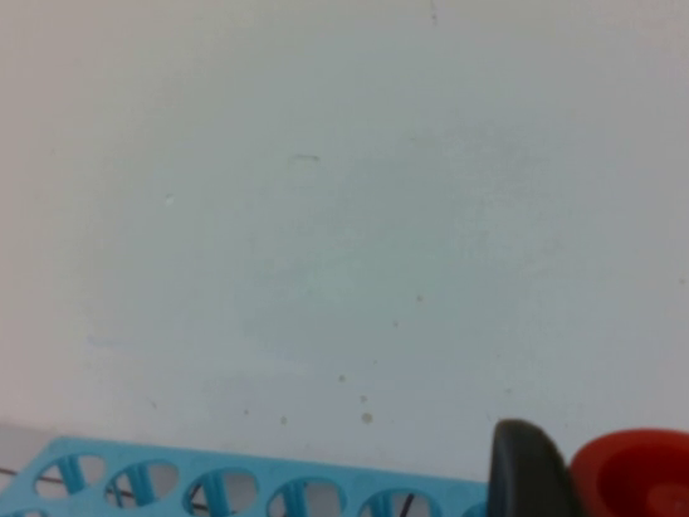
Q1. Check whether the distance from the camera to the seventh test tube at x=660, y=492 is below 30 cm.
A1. yes

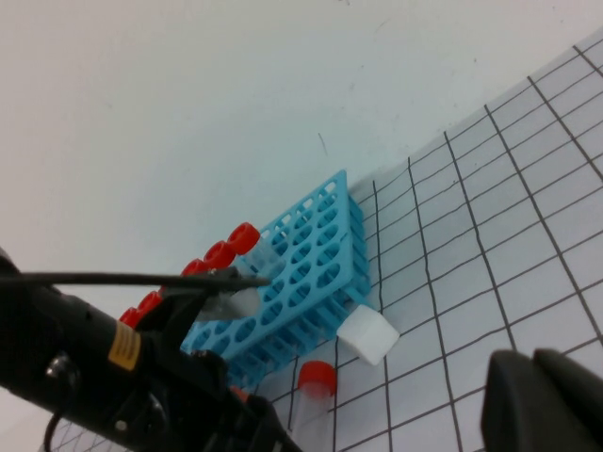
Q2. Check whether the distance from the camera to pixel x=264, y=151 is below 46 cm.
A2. no

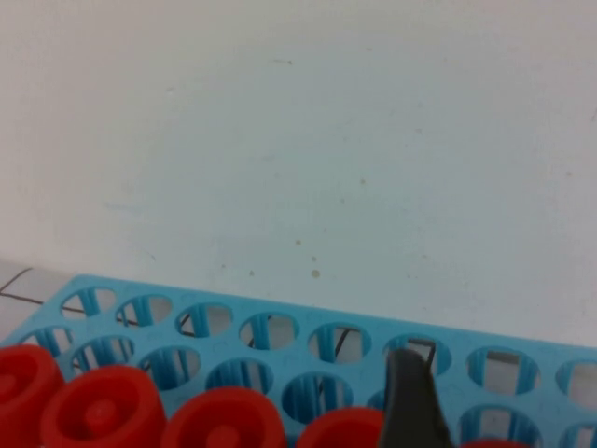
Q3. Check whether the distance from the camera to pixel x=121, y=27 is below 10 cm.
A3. no

